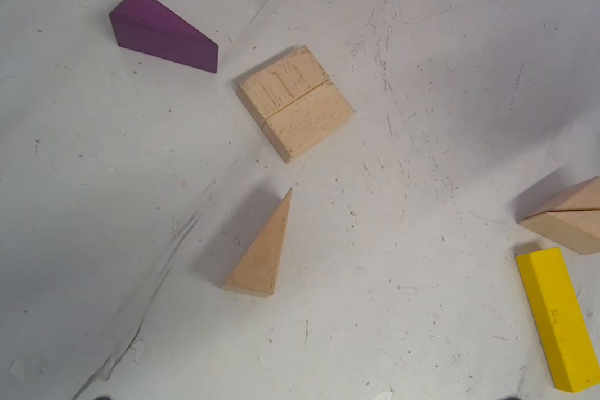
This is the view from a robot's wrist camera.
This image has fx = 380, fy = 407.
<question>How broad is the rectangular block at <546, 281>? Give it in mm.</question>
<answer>Somewhere near 33 mm.</answer>
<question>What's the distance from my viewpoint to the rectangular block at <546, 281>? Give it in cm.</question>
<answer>27.0 cm or so.</answer>
